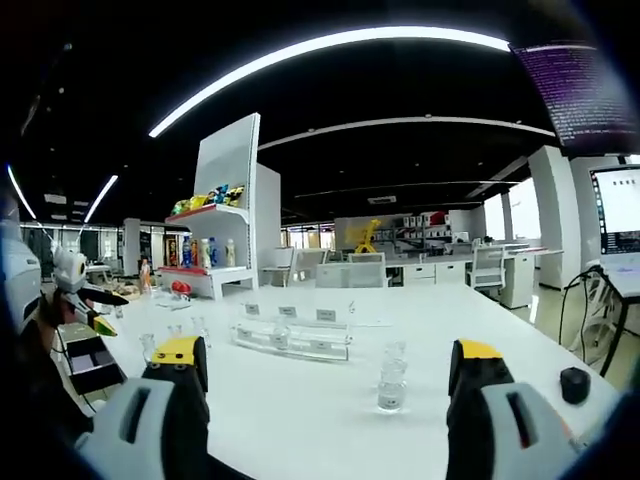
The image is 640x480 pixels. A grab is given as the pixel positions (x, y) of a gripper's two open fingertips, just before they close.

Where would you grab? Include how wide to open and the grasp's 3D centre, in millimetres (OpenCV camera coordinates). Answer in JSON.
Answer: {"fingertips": [[374, 380], [412, 380]], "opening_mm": 57, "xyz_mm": [96, 205, 251]}

